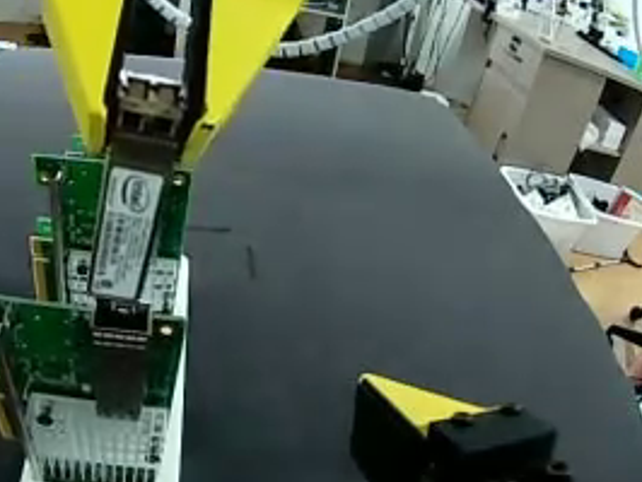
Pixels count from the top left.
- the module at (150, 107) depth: 11.2 centimeters
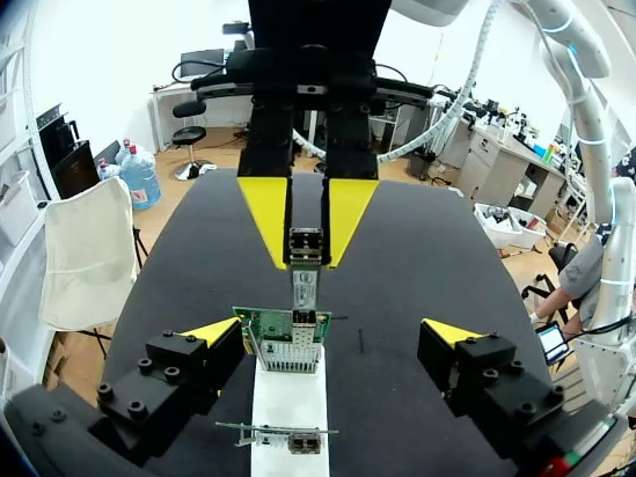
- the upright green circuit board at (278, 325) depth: 16.4 centimeters
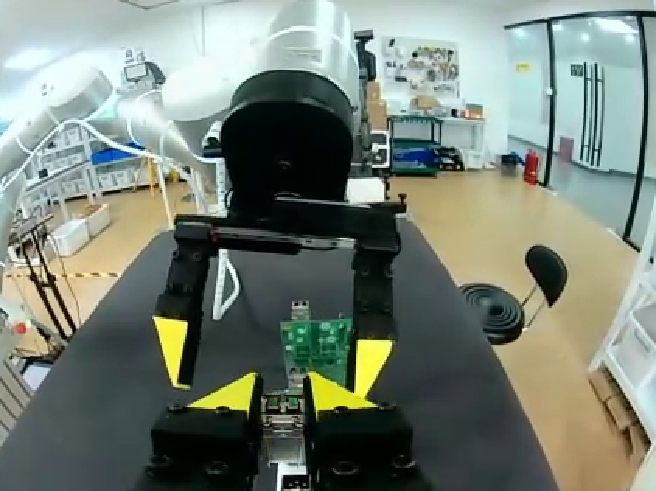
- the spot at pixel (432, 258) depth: 65.0 centimeters
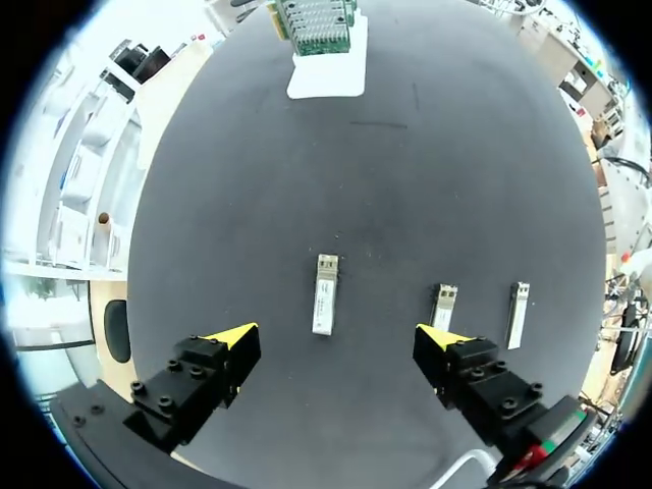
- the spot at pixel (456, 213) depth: 15.0 centimeters
